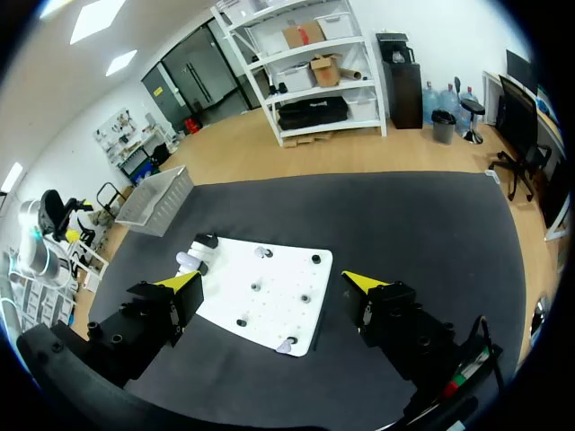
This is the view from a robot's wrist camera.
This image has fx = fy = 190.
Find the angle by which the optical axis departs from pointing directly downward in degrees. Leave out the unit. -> 45
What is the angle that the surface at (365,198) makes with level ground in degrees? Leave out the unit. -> 0
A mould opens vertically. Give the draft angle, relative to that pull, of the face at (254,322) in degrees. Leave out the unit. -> 88
